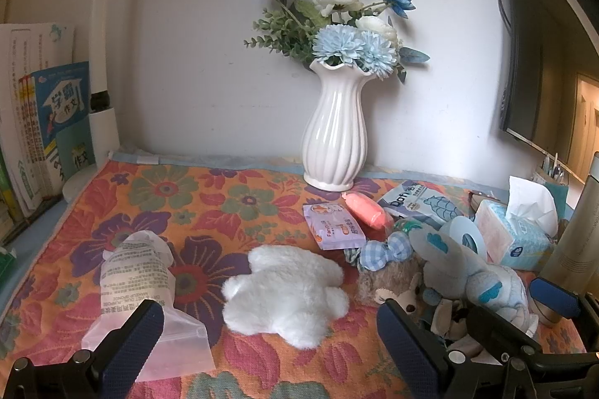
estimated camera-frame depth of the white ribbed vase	29.1 cm
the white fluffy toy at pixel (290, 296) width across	8.1 cm
